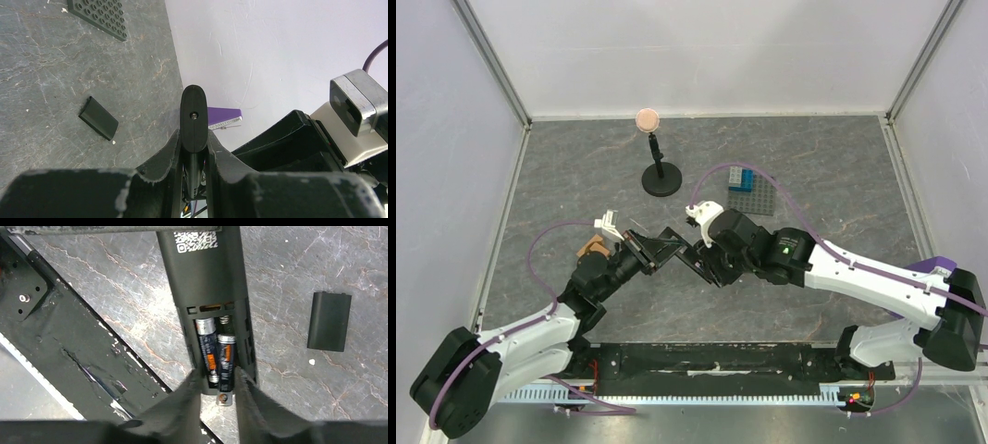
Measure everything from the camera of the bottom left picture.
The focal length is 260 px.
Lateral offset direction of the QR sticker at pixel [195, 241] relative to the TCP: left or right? That's left.
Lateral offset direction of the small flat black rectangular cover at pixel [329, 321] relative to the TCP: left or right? That's right.
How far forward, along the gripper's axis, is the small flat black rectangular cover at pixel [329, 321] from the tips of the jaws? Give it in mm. It's 114 millimetres.
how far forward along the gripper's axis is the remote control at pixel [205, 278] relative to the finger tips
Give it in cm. 2.1 centimetres along the approach axis.
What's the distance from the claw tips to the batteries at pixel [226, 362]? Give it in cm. That's about 0.9 centimetres.
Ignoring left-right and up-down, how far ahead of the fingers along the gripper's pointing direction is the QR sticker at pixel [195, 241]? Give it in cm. The QR sticker at pixel [195, 241] is 2.8 centimetres ahead.
